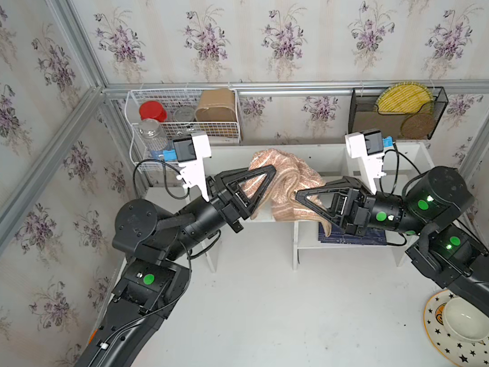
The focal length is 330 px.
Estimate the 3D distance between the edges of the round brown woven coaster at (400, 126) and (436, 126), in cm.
10.6
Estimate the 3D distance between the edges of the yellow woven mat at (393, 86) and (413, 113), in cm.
10.5
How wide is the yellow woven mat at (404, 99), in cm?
12.7
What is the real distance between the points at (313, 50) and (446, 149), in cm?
59.2
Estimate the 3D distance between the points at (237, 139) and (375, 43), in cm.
46.6
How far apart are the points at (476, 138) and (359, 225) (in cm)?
89.3
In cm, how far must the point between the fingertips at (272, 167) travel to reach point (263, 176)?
2.1
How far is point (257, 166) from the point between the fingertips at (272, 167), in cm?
2.4
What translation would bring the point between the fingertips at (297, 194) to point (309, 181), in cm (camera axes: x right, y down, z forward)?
1.8, -2.1, -0.1
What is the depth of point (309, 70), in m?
0.96
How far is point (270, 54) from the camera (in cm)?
92.6
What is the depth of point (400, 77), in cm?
98.0
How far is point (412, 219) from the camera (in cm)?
48.6
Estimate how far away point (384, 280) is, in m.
0.97
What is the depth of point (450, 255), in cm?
46.4
